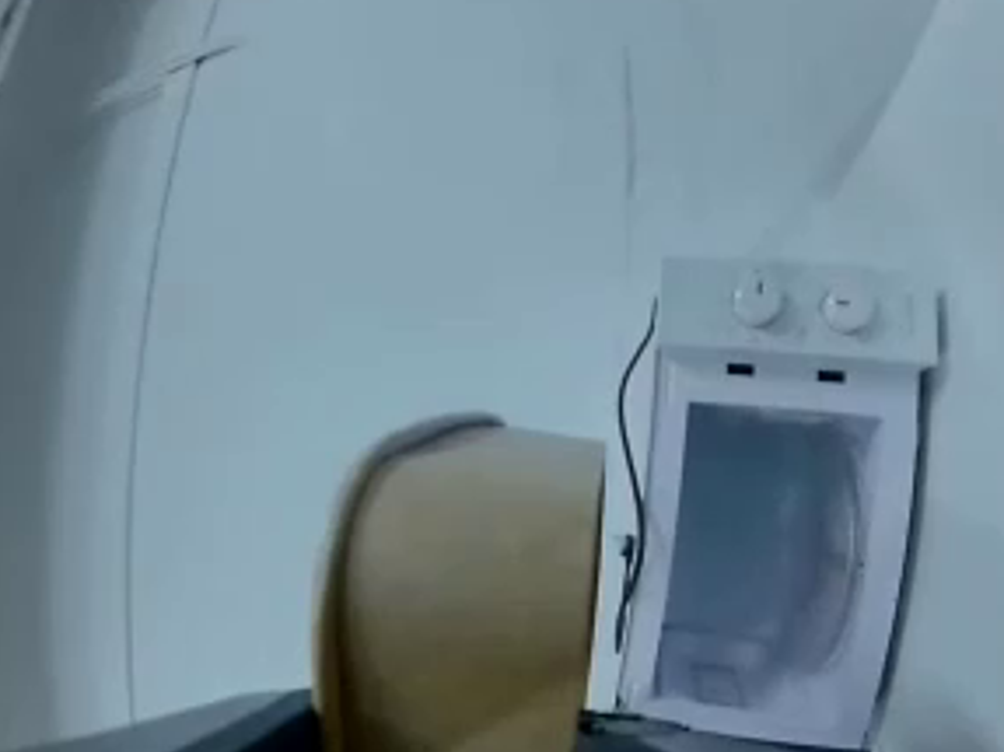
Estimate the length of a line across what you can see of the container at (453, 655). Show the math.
Physical size ≈ 4.7 cm
Edges: (315, 641), (586, 675)
Size in pixels = √((586 - 315)² + (675 - 641)²) = 273 px
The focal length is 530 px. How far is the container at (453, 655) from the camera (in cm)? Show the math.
Distance from the camera = focal length · physical size / size in pixels = 530 · 4.7 / 273 = 9.1 cm
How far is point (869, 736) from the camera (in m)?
0.390
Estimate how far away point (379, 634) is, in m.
0.087
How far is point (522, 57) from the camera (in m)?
0.861
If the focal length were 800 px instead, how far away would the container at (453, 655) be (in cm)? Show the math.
Distance from the camera = focal length · physical size / size in pixels = 800 · 4.7 / 273 = 13.8 cm
